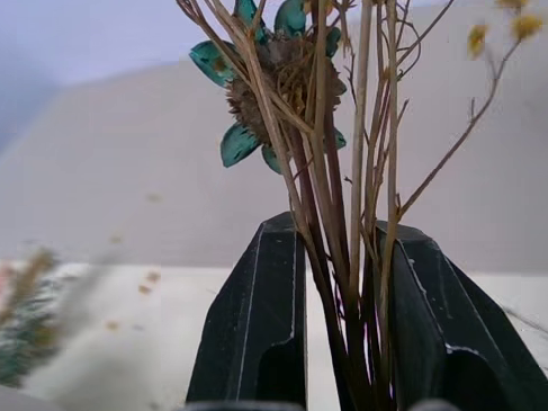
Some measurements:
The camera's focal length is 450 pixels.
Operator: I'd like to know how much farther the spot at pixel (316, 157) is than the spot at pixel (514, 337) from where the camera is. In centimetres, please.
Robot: About 2.7 cm
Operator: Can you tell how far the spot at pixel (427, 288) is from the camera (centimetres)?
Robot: About 7.1 cm
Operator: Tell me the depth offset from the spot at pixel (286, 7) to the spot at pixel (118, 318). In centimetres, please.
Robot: About 30.1 cm
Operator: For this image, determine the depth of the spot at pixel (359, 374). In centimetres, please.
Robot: About 8.8 cm
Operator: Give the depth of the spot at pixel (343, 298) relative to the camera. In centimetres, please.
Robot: About 8.9 cm
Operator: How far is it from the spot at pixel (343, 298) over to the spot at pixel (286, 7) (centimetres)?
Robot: About 6.8 cm
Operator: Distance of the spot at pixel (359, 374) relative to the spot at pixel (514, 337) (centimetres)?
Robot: About 3.3 cm
